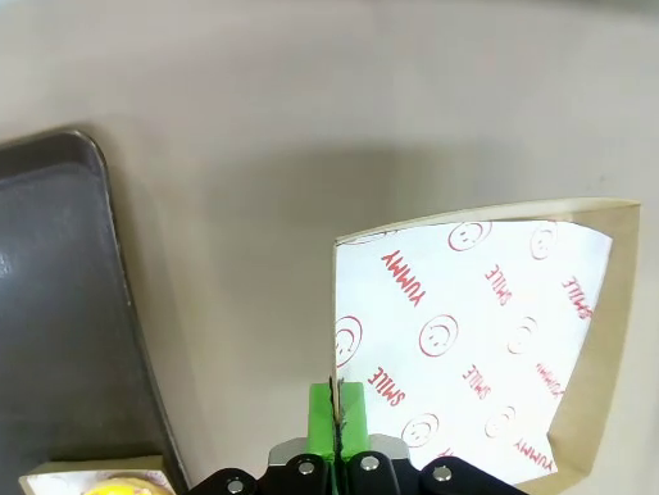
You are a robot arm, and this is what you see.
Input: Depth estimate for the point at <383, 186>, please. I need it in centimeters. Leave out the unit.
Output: 28.5
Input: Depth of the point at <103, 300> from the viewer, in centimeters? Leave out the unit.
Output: 28.0
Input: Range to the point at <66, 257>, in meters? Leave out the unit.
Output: 0.272
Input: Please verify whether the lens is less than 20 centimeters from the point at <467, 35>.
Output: No
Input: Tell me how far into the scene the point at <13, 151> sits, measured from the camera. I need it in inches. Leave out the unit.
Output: 9.3
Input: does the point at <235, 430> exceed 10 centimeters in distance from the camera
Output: Yes
